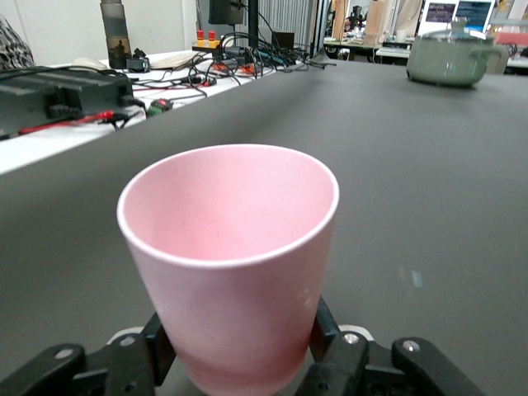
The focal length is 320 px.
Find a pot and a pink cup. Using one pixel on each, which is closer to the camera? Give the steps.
Pot: pixel (453, 58), depth ~ 98.8 cm
Pink cup: pixel (232, 264), depth ~ 7.5 cm
Comparison: 7.5 < 98.8
Closer: pink cup
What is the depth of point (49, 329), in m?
0.18
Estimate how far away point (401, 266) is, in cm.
24.9
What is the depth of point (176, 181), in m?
0.12
